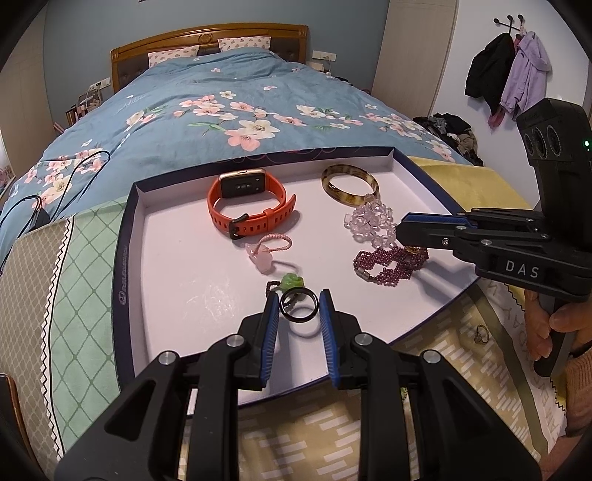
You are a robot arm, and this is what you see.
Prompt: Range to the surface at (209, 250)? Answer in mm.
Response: 161 mm

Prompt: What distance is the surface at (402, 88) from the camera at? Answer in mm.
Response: 1686 mm

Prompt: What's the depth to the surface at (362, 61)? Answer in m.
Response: 1.824 m

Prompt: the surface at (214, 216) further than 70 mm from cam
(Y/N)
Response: Y

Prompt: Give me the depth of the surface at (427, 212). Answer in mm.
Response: 225 mm

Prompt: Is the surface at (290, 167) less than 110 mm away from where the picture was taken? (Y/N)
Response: N

